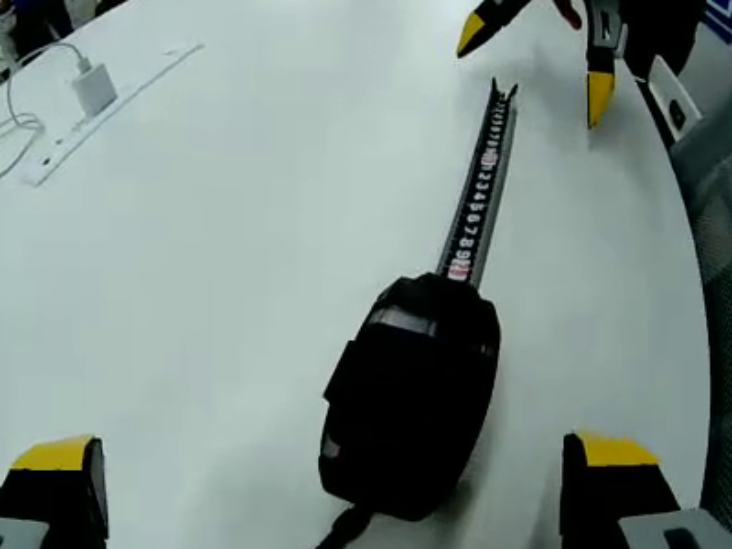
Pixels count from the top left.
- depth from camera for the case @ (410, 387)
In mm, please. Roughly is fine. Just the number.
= 98
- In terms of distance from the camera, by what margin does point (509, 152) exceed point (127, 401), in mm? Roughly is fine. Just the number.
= 102
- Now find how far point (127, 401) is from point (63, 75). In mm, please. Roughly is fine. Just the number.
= 613
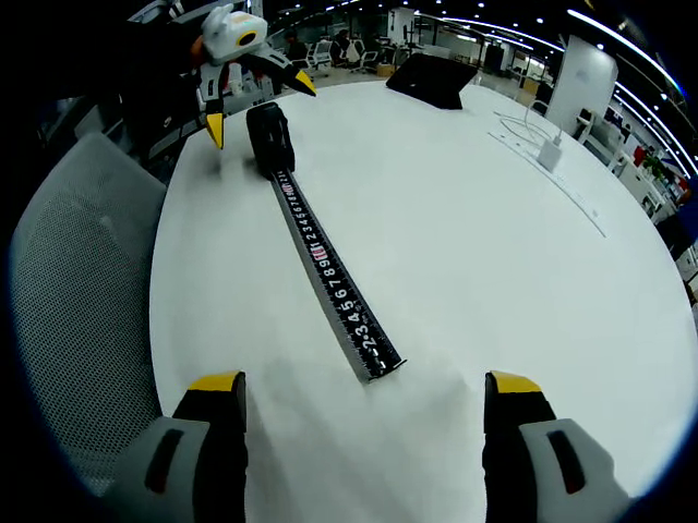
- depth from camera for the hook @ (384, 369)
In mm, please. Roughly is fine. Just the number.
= 127
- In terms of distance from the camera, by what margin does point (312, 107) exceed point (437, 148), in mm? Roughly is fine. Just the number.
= 119
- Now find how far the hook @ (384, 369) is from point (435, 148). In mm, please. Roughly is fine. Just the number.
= 298
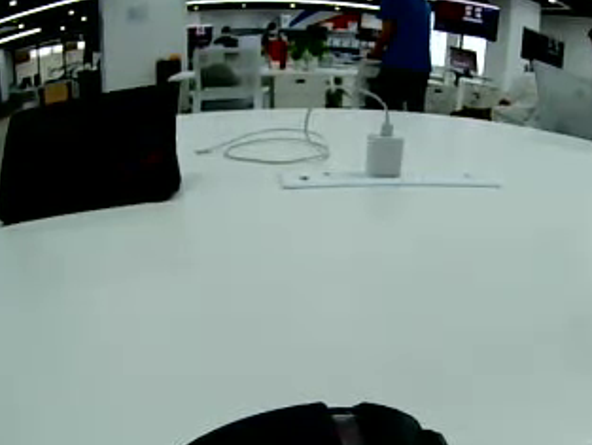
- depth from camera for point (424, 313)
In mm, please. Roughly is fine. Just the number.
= 248
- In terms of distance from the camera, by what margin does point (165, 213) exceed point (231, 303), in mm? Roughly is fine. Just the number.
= 138
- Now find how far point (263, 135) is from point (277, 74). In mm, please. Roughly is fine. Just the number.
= 2607
